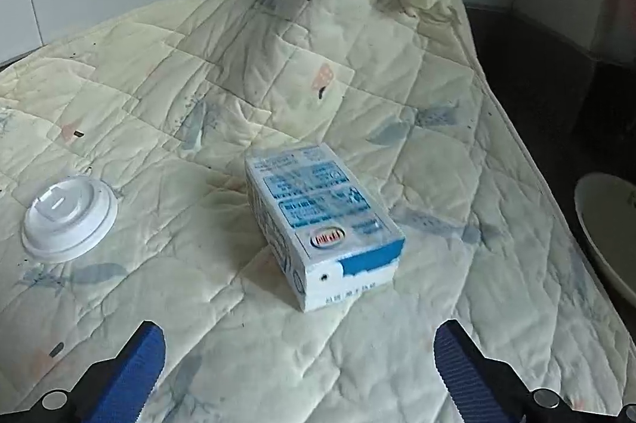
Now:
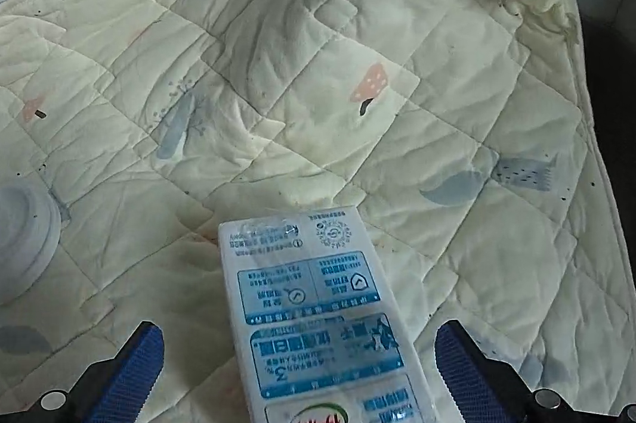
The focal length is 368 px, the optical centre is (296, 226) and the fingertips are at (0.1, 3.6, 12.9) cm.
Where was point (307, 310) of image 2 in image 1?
[308, 189]
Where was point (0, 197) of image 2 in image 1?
[63, 186]
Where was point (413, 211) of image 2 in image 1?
[365, 153]
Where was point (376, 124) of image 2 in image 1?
[330, 105]
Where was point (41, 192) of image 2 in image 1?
[96, 181]
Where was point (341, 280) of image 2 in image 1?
[324, 174]
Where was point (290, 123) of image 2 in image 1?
[274, 110]
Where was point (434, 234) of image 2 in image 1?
[382, 163]
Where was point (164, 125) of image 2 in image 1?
[185, 127]
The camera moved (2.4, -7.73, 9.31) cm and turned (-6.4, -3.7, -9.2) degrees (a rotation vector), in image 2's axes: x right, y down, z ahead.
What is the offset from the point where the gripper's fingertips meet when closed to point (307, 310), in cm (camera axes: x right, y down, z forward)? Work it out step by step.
In image 1: (308, 189)
Lens distortion: small
With the camera's turn undone = (308, 189) rotated by (6.4, 3.7, 9.2) degrees = (341, 151)
Parallax in y = 151 - 310 = -159 px
Pixels from centre = 151 - 226 = -75 px
Depth = (focal length × move down - pixels from centre × move ahead) / parallax = (368 × (-7.73) - (-75) × 9.31) / (-159) = (-2844.64 - (-698.25)) / (-159) = -2146.39 / (-159) = 13.5 cm
Right of the camera = (x - centre x) × depth / focal length = (307 - 296) × 13.5 / 368 = 0.4 cm
Down from the camera = (y - centre y) × depth / focal length = (310 - 226) × 13.5 / 368 = 3.1 cm
Offset = (right, down, depth) - fingertips = (0.4, 3.1, 13.5) - (0.1, 3.6, 12.9) = (0.3, -0.5, 0.6) cm
Between the fingers? maybe
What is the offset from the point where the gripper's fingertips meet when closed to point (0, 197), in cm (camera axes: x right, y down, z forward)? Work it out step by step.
In image 1: (63, 186)
Lens distortion: too large to triangulate
Estimated depth ≈ 18.9 cm
Right of the camera ≈ -20.1 cm
Down from the camera ≈ -1.9 cm
Offset = (right, down, depth) - fingertips = (-20.1, -1.9, 18.9) - (0.1, 3.6, 12.9) = (-20.2, -5.5, 6.0) cm
Between the fingers? no
